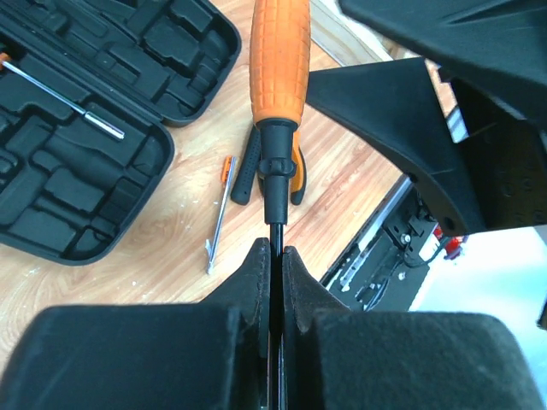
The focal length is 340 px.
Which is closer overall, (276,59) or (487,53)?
(487,53)

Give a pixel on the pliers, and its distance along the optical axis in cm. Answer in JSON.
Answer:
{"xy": [246, 166], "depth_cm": 35.7}

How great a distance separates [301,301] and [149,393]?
0.056 meters

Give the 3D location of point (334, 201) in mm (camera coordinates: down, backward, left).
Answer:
(-9, -426, -71)

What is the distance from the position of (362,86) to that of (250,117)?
0.785 feet

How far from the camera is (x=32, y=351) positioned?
0.101 feet

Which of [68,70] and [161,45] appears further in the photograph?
[161,45]

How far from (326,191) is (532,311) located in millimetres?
483

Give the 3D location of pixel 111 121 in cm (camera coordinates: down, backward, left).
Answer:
(-7.7, -29.6, 14.9)

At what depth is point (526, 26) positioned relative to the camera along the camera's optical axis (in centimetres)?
10.6

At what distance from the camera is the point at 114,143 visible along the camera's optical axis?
0.295 meters

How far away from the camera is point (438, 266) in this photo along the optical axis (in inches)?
19.62

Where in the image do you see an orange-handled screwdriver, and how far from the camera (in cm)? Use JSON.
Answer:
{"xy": [279, 60], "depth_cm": 13.1}

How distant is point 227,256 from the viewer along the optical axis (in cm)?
34.2

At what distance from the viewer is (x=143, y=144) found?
1.021 feet

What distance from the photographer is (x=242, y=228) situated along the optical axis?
35.6cm

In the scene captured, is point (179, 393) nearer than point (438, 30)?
Yes

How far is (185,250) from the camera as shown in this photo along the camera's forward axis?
322 mm

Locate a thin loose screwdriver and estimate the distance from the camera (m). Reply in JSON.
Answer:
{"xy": [221, 215], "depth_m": 0.339}

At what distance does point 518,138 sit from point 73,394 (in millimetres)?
173
